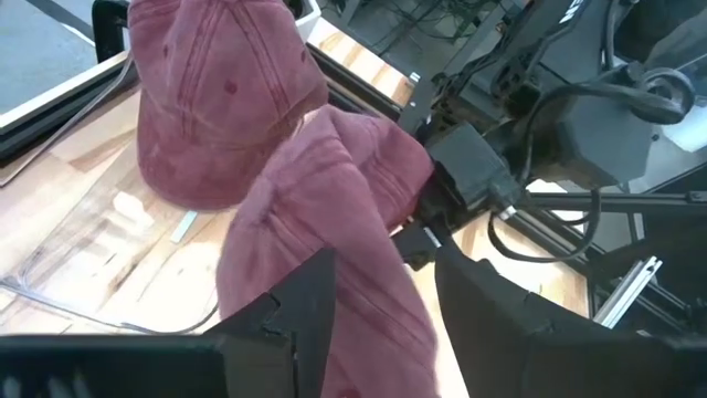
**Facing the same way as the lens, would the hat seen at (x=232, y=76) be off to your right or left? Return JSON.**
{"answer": "left"}

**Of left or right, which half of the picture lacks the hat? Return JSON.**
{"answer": "right"}

